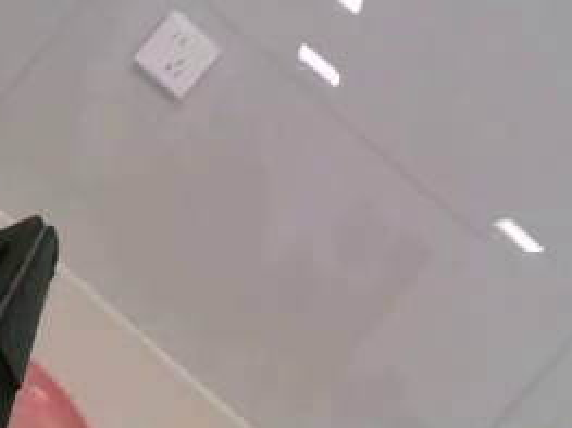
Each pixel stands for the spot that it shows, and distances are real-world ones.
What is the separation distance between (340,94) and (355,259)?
22.9cm

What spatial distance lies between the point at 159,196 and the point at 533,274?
1.711 ft

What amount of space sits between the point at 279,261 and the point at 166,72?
310 mm

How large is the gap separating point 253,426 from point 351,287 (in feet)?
0.761

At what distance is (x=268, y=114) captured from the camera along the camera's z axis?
98.6 centimetres

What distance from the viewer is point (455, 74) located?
3.210 ft

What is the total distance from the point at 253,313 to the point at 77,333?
27.5 cm

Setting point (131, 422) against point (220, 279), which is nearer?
point (131, 422)

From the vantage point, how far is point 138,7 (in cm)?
100.9

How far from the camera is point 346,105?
0.982 meters

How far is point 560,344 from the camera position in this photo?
3.095 feet

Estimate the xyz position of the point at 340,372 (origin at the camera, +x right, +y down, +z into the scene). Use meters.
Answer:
(0.072, 0.217, 0.951)

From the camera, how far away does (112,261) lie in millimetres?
978

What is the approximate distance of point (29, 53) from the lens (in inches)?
39.83

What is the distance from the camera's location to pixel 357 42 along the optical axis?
988 millimetres

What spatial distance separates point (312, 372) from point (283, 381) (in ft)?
0.132

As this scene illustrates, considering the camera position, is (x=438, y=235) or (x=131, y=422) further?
(x=438, y=235)

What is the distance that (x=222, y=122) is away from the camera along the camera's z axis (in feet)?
3.241

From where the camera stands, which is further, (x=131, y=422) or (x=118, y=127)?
(x=118, y=127)

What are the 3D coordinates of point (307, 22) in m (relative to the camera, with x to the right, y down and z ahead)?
(0.028, -0.264, 0.994)

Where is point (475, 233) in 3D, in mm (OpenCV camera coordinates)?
(254, 28, 960)
